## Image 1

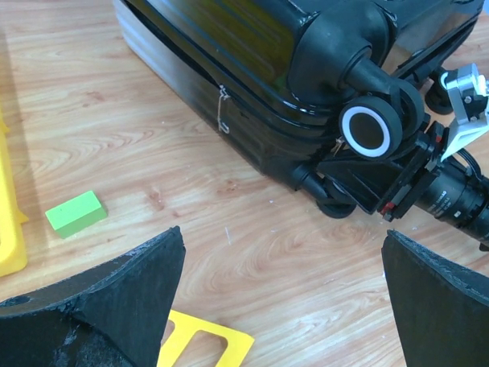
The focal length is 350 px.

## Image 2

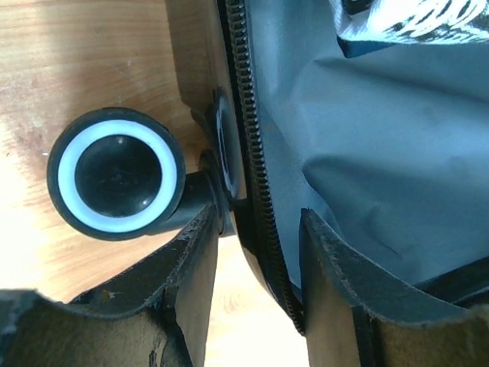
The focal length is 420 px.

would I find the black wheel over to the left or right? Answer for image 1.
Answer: Right.
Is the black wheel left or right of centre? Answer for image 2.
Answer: Left.
